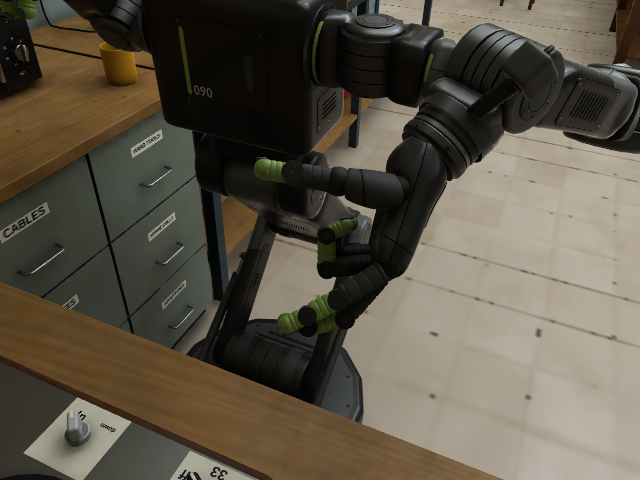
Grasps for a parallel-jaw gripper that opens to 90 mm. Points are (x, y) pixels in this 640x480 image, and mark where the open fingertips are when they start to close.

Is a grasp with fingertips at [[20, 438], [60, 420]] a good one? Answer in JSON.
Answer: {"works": false, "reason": "misses"}

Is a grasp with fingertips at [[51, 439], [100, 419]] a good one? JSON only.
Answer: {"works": true}

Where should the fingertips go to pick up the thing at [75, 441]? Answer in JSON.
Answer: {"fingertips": [[52, 447], [102, 422]]}

